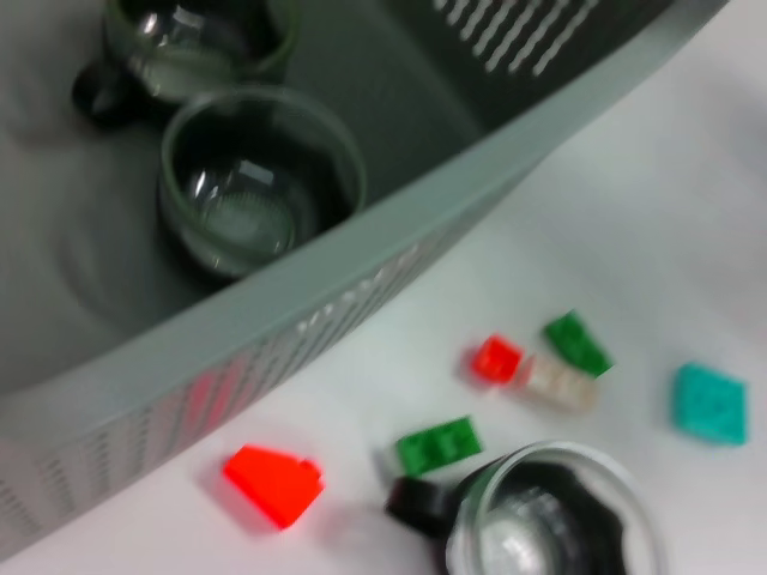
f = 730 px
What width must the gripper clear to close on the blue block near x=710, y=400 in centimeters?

It measures about 3.4 centimeters.

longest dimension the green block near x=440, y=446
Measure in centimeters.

Best guess, 3.3 centimeters.

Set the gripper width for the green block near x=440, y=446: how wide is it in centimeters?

Looks like 1.5 centimeters.

